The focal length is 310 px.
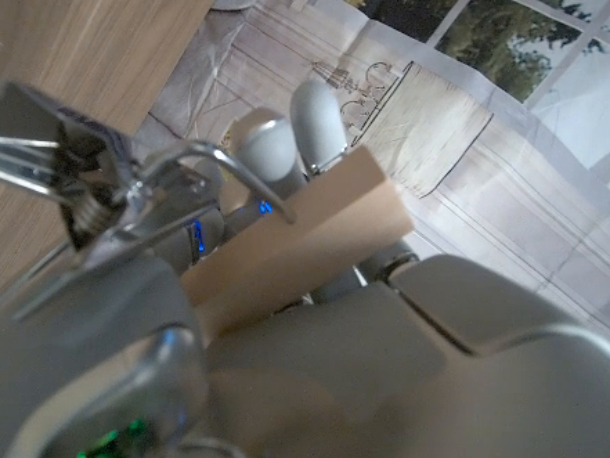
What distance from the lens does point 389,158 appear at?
0.389 metres

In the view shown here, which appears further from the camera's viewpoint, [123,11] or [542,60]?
[542,60]

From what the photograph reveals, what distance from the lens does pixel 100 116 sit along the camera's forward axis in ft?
1.236

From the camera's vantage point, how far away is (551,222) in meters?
0.438

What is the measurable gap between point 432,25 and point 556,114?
161 millimetres

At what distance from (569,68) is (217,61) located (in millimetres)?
414

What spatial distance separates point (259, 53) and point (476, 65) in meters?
0.263

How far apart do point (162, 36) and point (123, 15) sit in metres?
0.074

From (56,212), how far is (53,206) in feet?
0.049

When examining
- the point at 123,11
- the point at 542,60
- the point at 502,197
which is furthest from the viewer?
the point at 502,197

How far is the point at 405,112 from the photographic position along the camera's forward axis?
38.5cm

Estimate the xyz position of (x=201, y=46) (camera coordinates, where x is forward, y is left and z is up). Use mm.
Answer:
(447, 160, 255)

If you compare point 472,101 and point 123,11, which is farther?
point 472,101

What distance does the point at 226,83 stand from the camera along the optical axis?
43.6 cm

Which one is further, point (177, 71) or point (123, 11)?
point (177, 71)

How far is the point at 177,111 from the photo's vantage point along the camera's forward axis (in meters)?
0.458

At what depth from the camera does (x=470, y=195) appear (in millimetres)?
409

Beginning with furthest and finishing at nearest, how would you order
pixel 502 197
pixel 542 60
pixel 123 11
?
pixel 502 197 → pixel 542 60 → pixel 123 11

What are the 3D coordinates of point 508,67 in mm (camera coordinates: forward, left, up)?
(375, -215, 162)

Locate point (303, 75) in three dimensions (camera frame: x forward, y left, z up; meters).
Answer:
(0.408, 0.006, 0.186)

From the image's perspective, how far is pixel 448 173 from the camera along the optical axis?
397 millimetres

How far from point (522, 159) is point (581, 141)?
6.1cm

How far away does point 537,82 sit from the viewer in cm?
37.5
